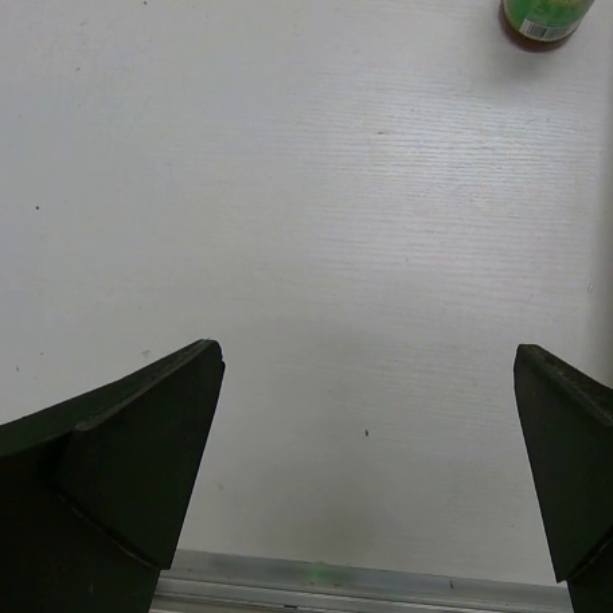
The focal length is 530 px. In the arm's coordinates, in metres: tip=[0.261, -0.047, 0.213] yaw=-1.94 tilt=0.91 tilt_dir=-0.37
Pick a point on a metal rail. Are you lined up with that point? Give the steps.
Metal rail: pixel (354, 586)
Where the gripper would land, going straight down: (378, 329)
Error right in the picture ≈ -0.016 m
Error up in the picture ≈ -0.176 m
Picture right, in the arm's axes = (cos(yaw), sin(yaw)) = (cos(-1.94), sin(-1.94)) = (-0.361, -0.933)
Picture up, in the arm's axes = (-sin(yaw), cos(yaw)) = (0.933, -0.361)
Move = error right · picture right + error up · picture up = -0.016 · (-0.361, -0.933) + (-0.176) · (0.933, -0.361) = (-0.158, 0.078) m
New position = tip + move = (0.261, -0.047) + (-0.158, 0.078) = (0.103, 0.031) m
Distance to move = √((-0.158)² + 0.078²) = 0.176 m
Lined up (within 0.02 m)? 0.176 ≥ 0.02, so no
